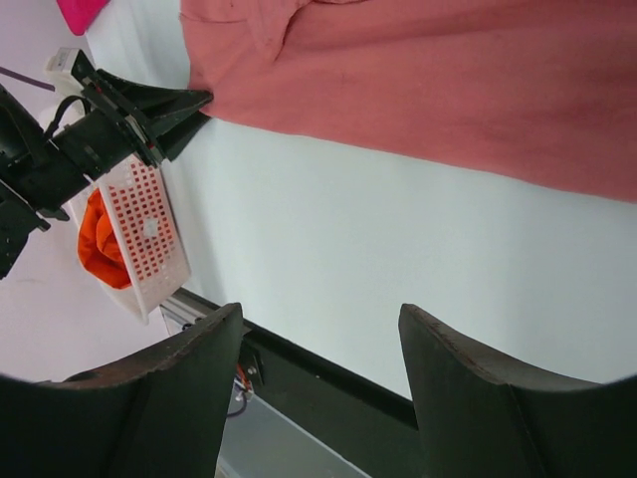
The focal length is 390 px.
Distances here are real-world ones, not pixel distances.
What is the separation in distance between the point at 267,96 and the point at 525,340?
319 mm

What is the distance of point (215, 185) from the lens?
0.54 metres

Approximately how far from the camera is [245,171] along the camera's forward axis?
1.548ft

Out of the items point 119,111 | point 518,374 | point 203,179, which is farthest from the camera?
point 203,179

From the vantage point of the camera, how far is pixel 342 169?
0.36 meters

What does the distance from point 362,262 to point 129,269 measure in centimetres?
39.3

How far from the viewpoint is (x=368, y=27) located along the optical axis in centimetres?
28.4

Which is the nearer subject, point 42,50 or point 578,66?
point 578,66

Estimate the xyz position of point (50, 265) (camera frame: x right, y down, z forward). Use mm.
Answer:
(-525, 44, 740)

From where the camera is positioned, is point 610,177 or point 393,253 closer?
point 610,177

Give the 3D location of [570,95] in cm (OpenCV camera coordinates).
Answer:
(13.9, -8.3, 21.6)

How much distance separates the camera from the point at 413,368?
126 millimetres

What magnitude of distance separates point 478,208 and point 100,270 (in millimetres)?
592

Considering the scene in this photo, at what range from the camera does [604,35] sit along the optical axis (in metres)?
0.20

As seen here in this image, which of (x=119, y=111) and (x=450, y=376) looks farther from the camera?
(x=119, y=111)

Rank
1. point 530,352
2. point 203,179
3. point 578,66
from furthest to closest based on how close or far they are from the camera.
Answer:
point 203,179 > point 530,352 > point 578,66

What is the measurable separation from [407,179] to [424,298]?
0.363ft

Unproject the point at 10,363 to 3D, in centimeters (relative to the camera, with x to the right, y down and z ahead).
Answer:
(-57.9, 22.4, 71.2)

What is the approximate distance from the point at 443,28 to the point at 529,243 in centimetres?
15.5

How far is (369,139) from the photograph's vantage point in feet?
1.06

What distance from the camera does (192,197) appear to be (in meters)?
0.60

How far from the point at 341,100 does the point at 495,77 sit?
127mm

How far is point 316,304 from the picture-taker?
47.7 cm
